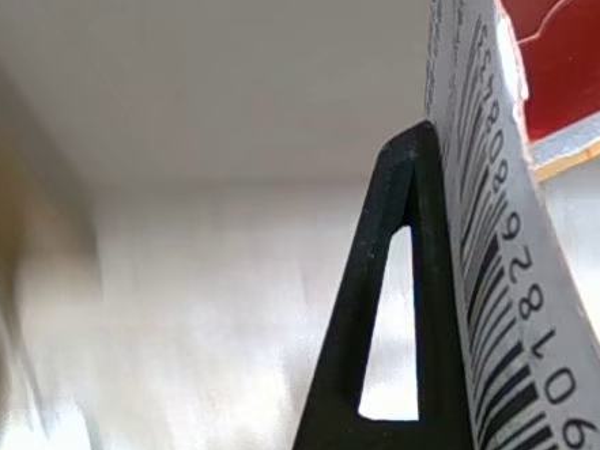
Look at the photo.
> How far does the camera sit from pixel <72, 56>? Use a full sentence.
The camera sees pixel <72, 56> at a depth of 590 millimeters.
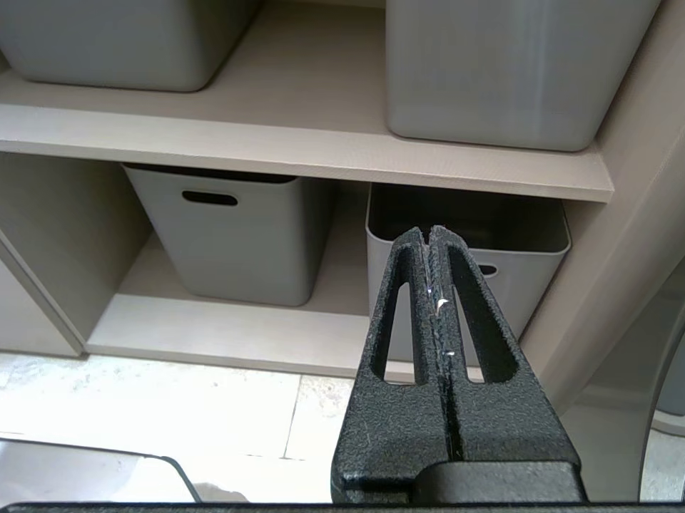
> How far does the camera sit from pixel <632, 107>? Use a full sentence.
The camera sees pixel <632, 107> at a depth of 423 millimeters.
